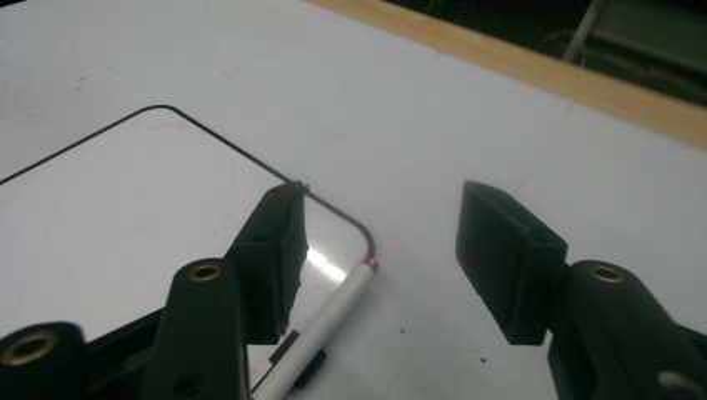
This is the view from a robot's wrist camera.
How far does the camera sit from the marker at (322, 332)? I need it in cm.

16.1

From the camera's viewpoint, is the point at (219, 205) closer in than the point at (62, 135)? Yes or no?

Yes.

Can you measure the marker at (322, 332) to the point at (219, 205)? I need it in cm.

9.6

